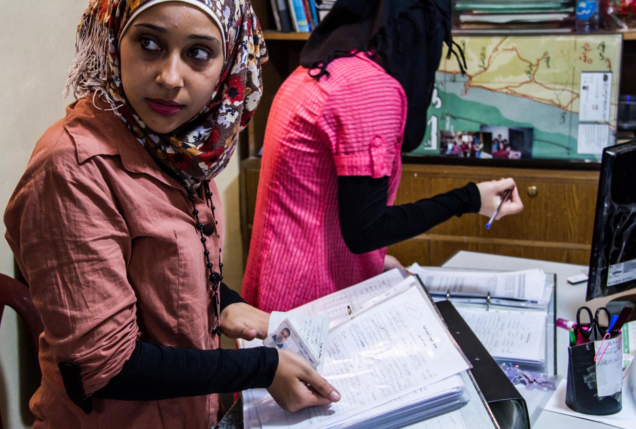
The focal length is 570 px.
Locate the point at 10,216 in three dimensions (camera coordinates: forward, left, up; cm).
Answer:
(70, 38, 0)

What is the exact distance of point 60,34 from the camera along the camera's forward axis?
1.51 m

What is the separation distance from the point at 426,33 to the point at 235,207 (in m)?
1.52

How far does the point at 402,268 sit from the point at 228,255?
1.43 m

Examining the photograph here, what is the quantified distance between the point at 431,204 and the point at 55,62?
1.05 m

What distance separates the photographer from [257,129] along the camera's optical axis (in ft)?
8.73

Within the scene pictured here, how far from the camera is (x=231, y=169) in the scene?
2.57 metres

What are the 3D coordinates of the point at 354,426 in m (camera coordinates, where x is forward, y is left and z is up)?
(0.79, -0.05, -0.29)

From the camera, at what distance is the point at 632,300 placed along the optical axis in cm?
135

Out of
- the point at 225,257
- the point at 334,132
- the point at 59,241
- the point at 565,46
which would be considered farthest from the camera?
the point at 225,257

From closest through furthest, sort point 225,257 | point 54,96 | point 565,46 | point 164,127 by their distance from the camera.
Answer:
point 164,127 → point 54,96 → point 565,46 → point 225,257

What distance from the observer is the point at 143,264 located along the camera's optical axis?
77 centimetres

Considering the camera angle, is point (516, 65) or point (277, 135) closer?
point (277, 135)

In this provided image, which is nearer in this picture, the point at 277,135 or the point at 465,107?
the point at 277,135

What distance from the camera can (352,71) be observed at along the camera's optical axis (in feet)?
3.92

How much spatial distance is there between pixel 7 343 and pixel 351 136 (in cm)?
97

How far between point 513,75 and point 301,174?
1357 millimetres

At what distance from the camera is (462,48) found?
229 centimetres

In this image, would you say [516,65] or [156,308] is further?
[516,65]

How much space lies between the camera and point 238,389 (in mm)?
801

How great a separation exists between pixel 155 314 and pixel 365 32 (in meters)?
0.81

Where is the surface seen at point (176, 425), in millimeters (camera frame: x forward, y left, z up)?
(872, 217, -324)

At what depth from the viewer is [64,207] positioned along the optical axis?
0.67 m
